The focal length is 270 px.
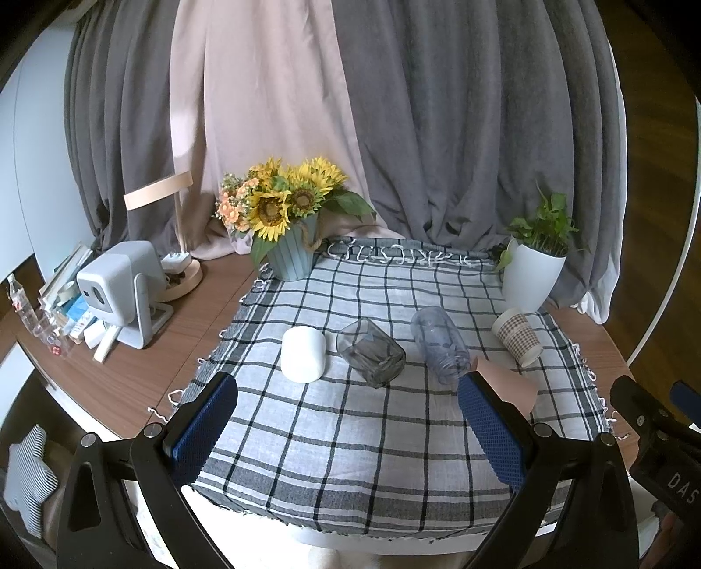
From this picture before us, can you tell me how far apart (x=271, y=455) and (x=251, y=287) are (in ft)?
1.35

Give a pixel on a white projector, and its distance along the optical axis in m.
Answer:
[122, 294], 0.359 m

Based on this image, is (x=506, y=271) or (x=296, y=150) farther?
(x=296, y=150)

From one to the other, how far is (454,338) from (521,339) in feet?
0.45

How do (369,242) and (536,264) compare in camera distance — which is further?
(369,242)

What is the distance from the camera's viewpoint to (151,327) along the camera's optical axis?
17.04 inches

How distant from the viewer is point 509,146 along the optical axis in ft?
1.60

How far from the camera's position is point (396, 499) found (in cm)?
24.2

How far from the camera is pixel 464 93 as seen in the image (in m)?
0.44

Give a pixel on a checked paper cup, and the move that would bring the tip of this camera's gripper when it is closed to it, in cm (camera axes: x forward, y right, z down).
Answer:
(518, 336), offset (25.9, 29.2, 3.3)

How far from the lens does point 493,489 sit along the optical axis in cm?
23.2

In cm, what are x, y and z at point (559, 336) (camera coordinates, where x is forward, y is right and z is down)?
(43.6, 45.0, 8.3)

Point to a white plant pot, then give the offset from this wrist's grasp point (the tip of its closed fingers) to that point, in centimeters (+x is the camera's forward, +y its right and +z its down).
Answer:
(532, 276), offset (32.9, 38.3, -7.8)

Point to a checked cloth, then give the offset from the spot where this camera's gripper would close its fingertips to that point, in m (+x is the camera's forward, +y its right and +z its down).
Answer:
(350, 438), offset (0.184, 0.005, 0.148)

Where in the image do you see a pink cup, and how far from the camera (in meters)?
(508, 386), 0.298 meters

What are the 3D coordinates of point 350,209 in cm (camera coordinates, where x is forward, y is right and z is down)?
(57.3, 0.7, -19.3)

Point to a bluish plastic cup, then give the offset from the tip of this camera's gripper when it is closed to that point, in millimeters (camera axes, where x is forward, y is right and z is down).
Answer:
(440, 346), offset (237, 136, 37)

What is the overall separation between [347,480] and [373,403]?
12.1 centimetres

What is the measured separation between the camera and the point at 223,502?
235 millimetres

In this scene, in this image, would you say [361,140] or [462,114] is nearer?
[462,114]

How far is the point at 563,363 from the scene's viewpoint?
0.38 metres

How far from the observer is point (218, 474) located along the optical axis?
0.844 feet

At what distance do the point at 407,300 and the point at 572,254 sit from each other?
1.440 feet
